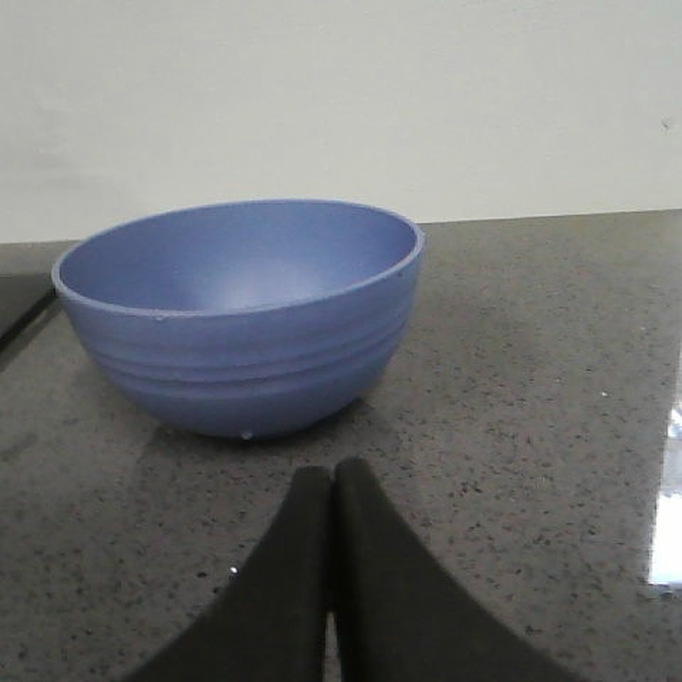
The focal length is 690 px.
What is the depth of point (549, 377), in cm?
32.2
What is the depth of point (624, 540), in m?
0.22
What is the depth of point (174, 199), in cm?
56.6
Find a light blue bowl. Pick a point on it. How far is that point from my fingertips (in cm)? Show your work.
Where the fingertips would meet: at (339, 514), depth ≈ 11.7 cm
Light blue bowl: at (246, 318), depth ≈ 22.0 cm
Forward = object depth - fingertip depth = 22.0 - 11.7 = 10.3 cm
Right of the fingertips ≈ -2.9 cm
Down from the fingertips ≈ -3.4 cm
Distance = √(forward² + right² + down²) = √(10.3² + (-2.9)² + (-3.4)²) = 11.2 cm
